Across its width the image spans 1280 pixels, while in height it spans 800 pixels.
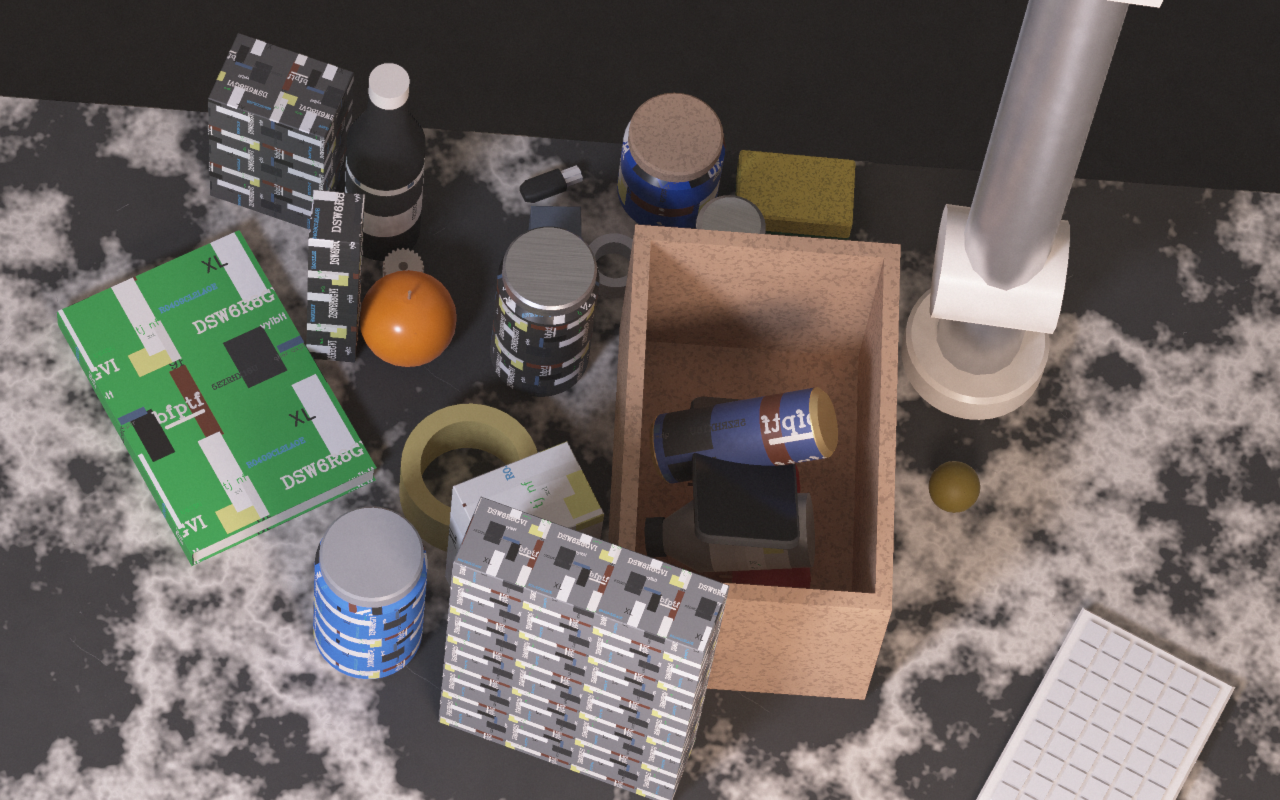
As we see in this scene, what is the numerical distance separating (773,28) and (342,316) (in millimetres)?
1172

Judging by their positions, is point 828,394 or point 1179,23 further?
point 1179,23

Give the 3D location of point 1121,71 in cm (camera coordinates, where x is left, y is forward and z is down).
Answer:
(-47.9, 460.2, -32.6)

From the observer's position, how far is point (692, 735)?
11.191ft

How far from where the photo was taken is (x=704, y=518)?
11.140 feet

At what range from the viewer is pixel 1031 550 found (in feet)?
11.69

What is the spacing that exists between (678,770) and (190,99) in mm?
1339

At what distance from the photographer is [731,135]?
453.8 cm

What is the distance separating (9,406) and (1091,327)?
0.85 meters

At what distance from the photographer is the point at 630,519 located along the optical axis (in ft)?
11.04

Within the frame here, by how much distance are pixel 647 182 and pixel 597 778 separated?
47.4cm

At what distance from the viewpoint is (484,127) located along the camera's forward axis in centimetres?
452.2

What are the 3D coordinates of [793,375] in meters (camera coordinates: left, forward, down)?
(-0.120, 3.612, -0.019)

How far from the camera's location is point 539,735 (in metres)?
3.42

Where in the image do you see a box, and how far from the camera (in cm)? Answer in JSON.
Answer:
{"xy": [334, 275], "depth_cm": 346.2}

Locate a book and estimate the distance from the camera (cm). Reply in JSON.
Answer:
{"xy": [216, 397], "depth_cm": 354.5}

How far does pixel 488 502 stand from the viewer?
322.4 centimetres

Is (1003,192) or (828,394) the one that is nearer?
(1003,192)

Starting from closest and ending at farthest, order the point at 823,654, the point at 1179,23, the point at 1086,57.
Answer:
the point at 1086,57, the point at 823,654, the point at 1179,23
